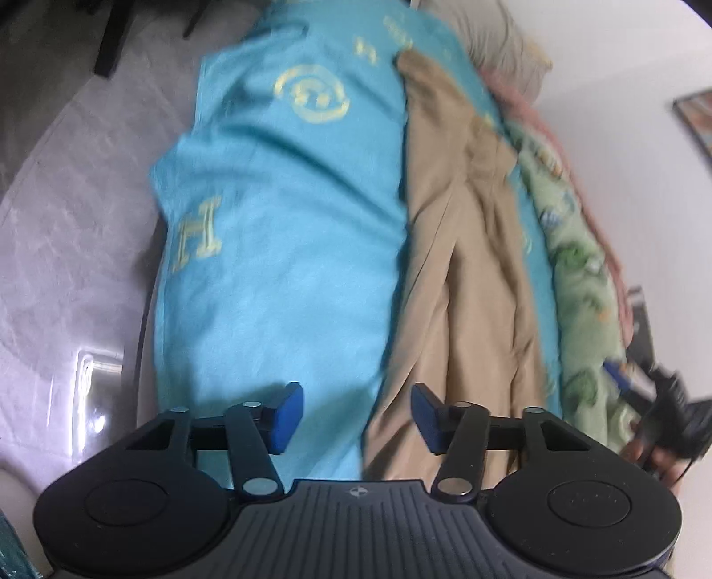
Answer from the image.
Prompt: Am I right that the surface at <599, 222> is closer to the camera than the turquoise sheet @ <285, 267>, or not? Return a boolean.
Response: False

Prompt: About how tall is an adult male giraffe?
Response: About 5 to 5.5 metres

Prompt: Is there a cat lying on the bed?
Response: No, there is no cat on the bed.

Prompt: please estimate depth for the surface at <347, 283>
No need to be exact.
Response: 20 cm.

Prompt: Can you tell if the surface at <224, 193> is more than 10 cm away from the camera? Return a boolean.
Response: True

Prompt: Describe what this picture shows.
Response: A wrist-level view over a black gripper shows a bed with a blue sheet and a brown garment laid out on it, next to a shiny grey floor, with another gripper partly visible at the right.

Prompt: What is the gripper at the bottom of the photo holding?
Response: It isn't holding anything; its jaws are open and empty.

